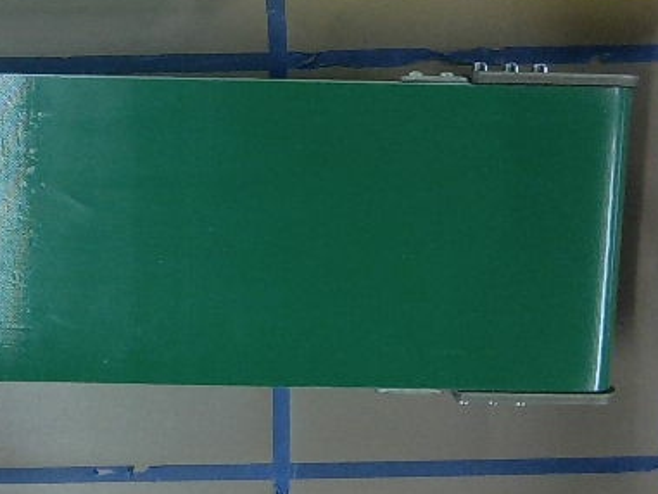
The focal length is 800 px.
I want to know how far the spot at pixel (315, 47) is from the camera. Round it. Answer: 0.44 metres
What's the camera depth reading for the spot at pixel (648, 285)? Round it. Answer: 0.48 metres
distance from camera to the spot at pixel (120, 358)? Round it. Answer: 0.39 metres
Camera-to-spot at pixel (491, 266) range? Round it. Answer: 0.40 metres
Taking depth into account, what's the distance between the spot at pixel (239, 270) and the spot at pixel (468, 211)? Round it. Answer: 0.11 metres
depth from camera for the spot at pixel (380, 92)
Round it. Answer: 0.38 metres
